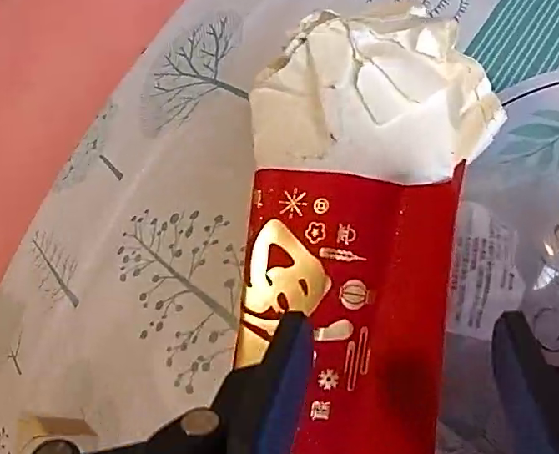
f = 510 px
Let me check the distance from point (78, 233) to the red envelope at (366, 326).
[A] 17.2 centimetres
[B] 24.7 centimetres
B
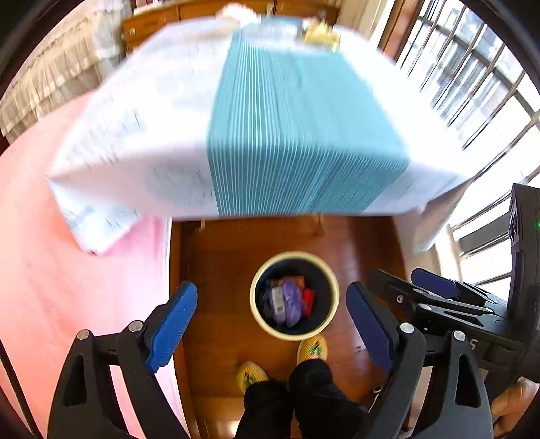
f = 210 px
Let me check the distance from the purple wrapper at (292, 301) to point (302, 117).
[A] 26.2 centimetres
[B] 55.4 centimetres
[C] 5.9 centimetres
[D] 12.4 centimetres
B
